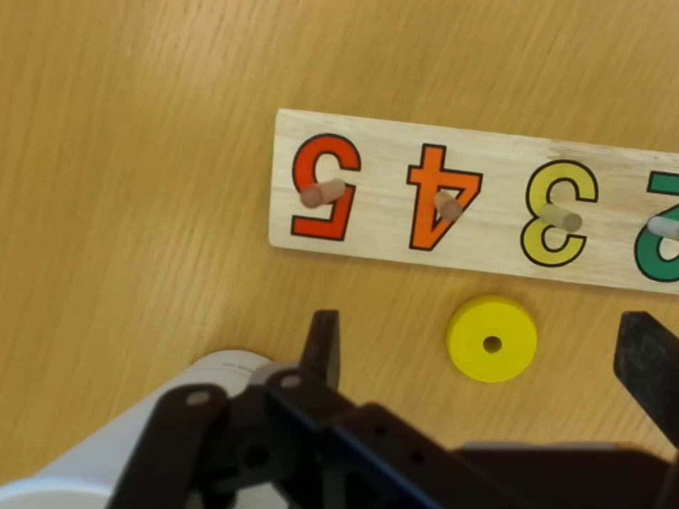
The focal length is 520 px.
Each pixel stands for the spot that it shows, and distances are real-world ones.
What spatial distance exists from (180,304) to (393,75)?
133 millimetres

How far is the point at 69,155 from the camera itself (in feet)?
0.739

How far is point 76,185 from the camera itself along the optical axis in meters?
0.228

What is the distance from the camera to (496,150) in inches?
7.54

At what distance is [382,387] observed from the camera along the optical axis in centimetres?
23.0

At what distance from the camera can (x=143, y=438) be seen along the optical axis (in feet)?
0.323

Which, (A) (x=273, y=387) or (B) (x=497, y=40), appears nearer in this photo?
(A) (x=273, y=387)

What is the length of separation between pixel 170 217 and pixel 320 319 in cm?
10.8

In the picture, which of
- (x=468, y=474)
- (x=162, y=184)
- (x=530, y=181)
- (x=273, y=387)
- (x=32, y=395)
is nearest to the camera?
(x=468, y=474)

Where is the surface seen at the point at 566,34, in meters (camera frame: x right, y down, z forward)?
(0.086, -0.084, 0.191)

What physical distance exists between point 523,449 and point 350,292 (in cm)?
13.3

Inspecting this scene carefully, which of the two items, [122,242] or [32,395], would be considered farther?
[32,395]

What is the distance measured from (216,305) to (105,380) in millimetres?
65

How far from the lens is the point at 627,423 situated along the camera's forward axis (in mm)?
219

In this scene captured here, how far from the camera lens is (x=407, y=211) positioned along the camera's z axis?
200 millimetres

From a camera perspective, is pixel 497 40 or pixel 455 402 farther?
pixel 455 402

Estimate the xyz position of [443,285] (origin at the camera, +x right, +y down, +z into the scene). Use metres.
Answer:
(0.044, 0.013, 0.216)

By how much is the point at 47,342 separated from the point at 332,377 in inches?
6.71

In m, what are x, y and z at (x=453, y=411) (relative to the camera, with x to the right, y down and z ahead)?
(0.051, 0.070, 0.228)

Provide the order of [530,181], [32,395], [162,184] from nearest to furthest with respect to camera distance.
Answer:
1. [530,181]
2. [162,184]
3. [32,395]

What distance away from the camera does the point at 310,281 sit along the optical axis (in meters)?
0.224

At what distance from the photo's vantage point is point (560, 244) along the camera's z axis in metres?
0.196

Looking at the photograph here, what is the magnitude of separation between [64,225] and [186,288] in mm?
58
